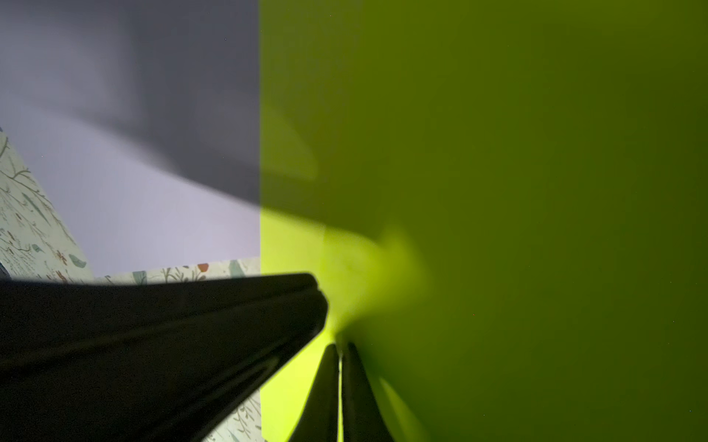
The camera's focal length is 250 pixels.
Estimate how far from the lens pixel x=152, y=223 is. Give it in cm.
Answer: 12.2 cm
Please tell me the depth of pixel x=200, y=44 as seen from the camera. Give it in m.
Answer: 0.071 m
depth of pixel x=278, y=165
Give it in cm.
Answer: 7.7 cm
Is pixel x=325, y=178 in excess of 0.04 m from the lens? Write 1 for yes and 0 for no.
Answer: 1
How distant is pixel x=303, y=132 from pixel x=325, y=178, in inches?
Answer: 0.5 in
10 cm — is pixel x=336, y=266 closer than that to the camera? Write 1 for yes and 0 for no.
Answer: 1
